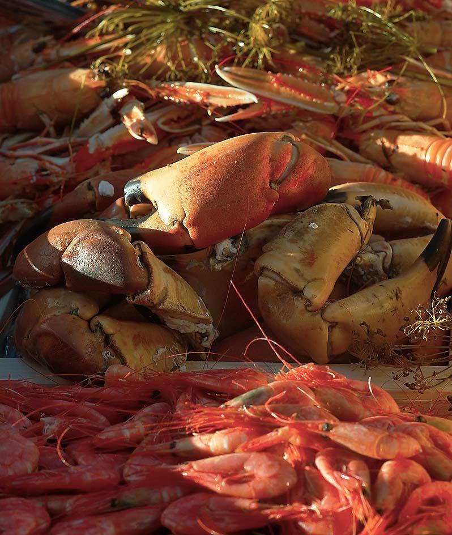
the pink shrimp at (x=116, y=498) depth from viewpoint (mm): 433
